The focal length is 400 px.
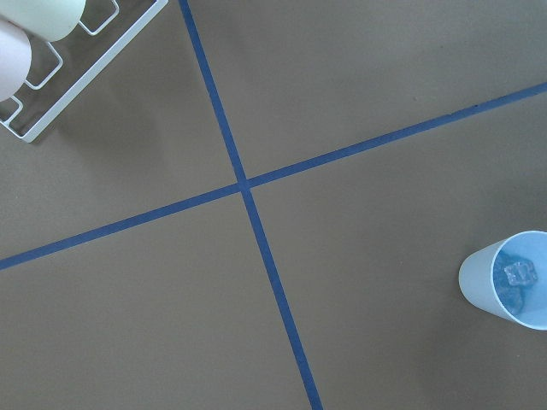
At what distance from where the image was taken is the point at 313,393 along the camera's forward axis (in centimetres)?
37.7

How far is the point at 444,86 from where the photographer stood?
43.4 centimetres

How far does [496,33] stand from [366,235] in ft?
0.906

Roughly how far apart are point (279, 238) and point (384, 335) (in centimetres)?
13.9

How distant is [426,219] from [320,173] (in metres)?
0.118

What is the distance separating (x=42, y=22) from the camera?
0.345m

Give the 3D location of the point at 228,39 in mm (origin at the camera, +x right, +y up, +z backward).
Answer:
(-51, 190, -449)

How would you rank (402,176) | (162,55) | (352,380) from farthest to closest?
(162,55) > (402,176) > (352,380)

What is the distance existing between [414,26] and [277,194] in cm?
24.9

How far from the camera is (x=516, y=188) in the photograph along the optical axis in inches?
16.20

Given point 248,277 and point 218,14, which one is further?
point 218,14

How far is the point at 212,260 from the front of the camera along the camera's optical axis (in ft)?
1.319

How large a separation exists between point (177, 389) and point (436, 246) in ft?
0.952

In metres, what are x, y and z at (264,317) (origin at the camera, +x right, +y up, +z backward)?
(-0.009, -0.108, -0.391)

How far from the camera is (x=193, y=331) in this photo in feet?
1.276

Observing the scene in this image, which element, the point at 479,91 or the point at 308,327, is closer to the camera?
the point at 308,327

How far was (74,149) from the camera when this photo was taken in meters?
0.427

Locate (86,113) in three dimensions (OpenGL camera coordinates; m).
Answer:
(-0.205, 0.103, -0.435)

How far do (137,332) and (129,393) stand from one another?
0.184ft

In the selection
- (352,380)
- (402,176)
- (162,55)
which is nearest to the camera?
(352,380)

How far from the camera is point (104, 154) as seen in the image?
1.396ft

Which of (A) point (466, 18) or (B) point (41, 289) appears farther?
(A) point (466, 18)

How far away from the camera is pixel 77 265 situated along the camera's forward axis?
0.403 metres
